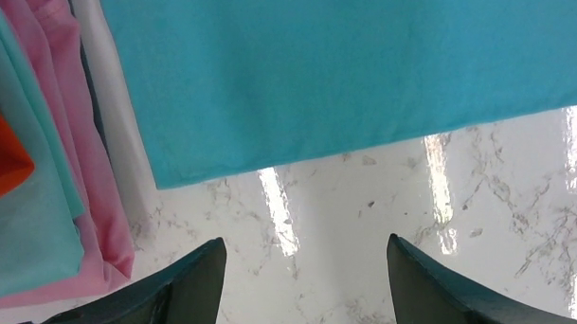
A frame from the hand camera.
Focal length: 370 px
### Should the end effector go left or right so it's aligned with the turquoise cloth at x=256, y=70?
Left.

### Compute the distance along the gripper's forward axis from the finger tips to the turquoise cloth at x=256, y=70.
14.2 cm.

